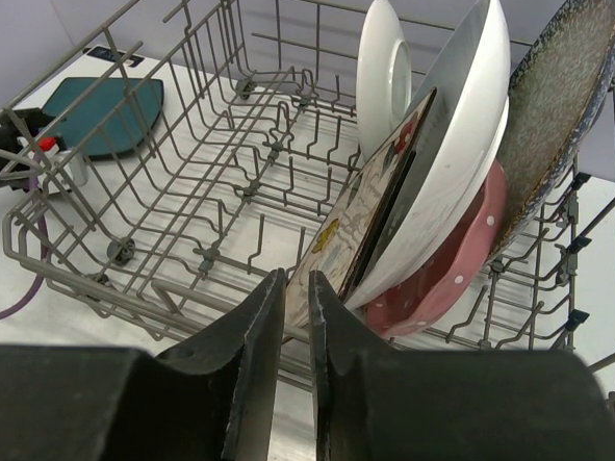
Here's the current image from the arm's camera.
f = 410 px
Input: For this image, determine the depth of the spot at pixel (380, 316).
Output: The range from the camera to the spot at pixel (380, 316) is 353 mm.
Input: Which of the spot at pixel (118, 314) and the spot at pixel (55, 275) is at the greater distance from the camera?
Output: Between the spot at pixel (118, 314) and the spot at pixel (55, 275), the more distant from the lens is the spot at pixel (118, 314).
Input: What distance is there between the spot at pixel (55, 275) and the spot at pixel (211, 359)?
Output: The real-world distance between the spot at pixel (55, 275) and the spot at pixel (211, 359) is approximately 309 mm.
